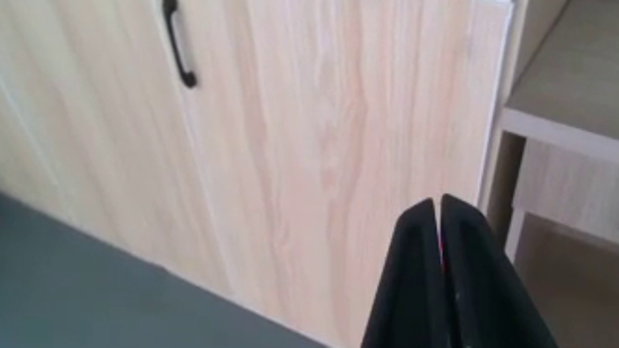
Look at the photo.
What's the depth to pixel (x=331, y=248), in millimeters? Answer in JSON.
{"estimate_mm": 863}
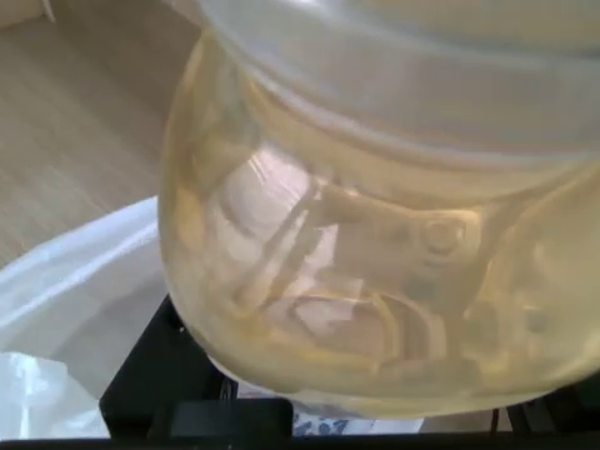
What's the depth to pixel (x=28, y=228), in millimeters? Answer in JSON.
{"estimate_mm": 364}
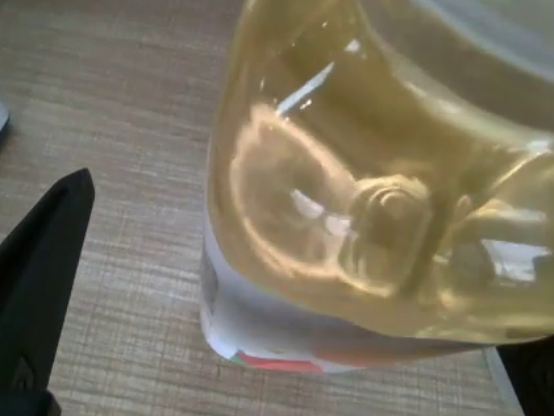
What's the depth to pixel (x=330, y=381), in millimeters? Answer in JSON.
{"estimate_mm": 179}
